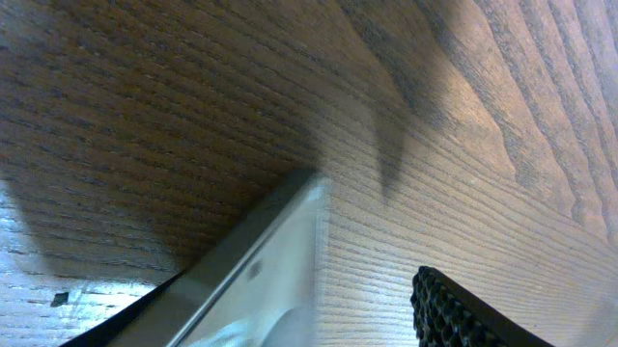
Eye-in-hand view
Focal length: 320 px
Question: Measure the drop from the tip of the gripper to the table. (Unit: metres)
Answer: 0.016 meters.

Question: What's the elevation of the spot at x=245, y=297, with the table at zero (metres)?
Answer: 0.017 meters.

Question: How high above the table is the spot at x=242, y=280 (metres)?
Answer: 0.017 meters.

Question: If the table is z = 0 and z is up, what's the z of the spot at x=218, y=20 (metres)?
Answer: 0.000 meters.

